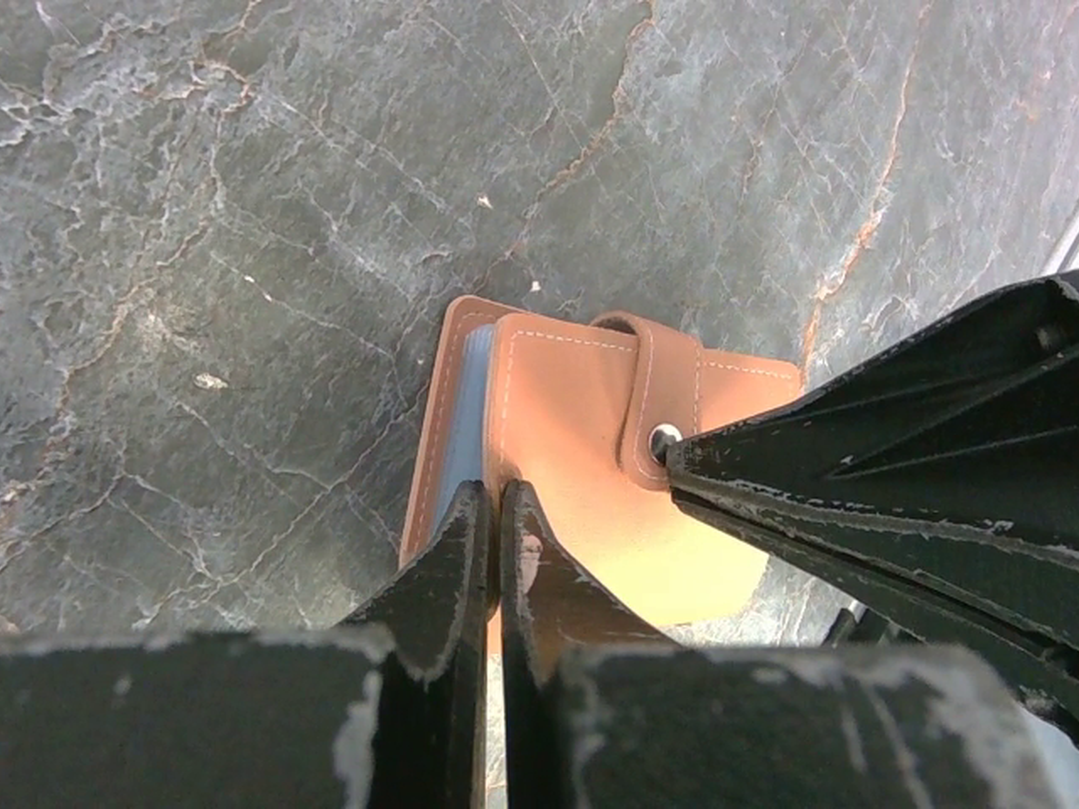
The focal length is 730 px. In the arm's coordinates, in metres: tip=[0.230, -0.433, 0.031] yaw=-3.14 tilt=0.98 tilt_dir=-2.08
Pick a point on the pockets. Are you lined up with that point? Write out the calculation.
Pockets: at (462, 405)
Where the gripper would land if it went straight down: (439, 483)
Error right in the picture ≈ -0.003 m
Error up in the picture ≈ 0.019 m
Picture right, in the arm's axes = (cos(yaw), sin(yaw)) = (cos(-3.14), sin(-3.14)) = (-1.000, -0.002)
Picture up, in the arm's axes = (-sin(yaw), cos(yaw)) = (0.002, -1.000)
Move = error right * picture right + error up * picture up = -0.003 * (-1.000, -0.002) + 0.019 * (0.002, -1.000) = (0.003, -0.019) m
Target = tip + move = (0.230, -0.433) + (0.003, -0.019) = (0.233, -0.452) m
Distance to move = sqrt(0.003^2 + (-0.019)^2) = 0.019 m
Lined up (within 0.02 m)? 0.019 < 0.02, so yes
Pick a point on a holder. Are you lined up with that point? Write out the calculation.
Holder: at (572, 423)
Where the gripper would land if it went straight down: (439, 483)
Error right in the picture ≈ 0.015 m
Error up in the picture ≈ 0.015 m
Picture right, in the arm's axes = (cos(yaw), sin(yaw)) = (cos(-3.14), sin(-3.14)) = (-1.000, -0.002)
Picture up, in the arm's axes = (-sin(yaw), cos(yaw)) = (0.002, -1.000)
Move = error right * picture right + error up * picture up = 0.015 * (-1.000, -0.002) + 0.015 * (0.002, -1.000) = (-0.015, -0.015) m
Target = tip + move = (0.230, -0.433) + (-0.015, -0.015) = (0.215, -0.448) m
Distance to move = sqrt((-0.015)^2 + (-0.015)^2) = 0.021 m
Lined up (within 0.02 m)? 0.021 >= 0.02, so no
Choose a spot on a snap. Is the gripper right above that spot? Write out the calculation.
Snap: at (663, 444)
Where the gripper would land if it went straight down: (439, 483)
Error right in the picture ≈ 0.041 m
Error up in the picture ≈ 0.009 m
Picture right, in the arm's axes = (cos(yaw), sin(yaw)) = (cos(-3.14), sin(-3.14)) = (-1.000, -0.002)
Picture up, in the arm's axes = (-sin(yaw), cos(yaw)) = (0.002, -1.000)
Move = error right * picture right + error up * picture up = 0.041 * (-1.000, -0.002) + 0.009 * (0.002, -1.000) = (-0.041, -0.009) m
Target = tip + move = (0.230, -0.433) + (-0.041, -0.009) = (0.189, -0.442) m
Distance to move = sqrt((-0.041)^2 + (-0.009)^2) = 0.042 m
Lined up (within 0.02 m)? 0.042 >= 0.02, so no
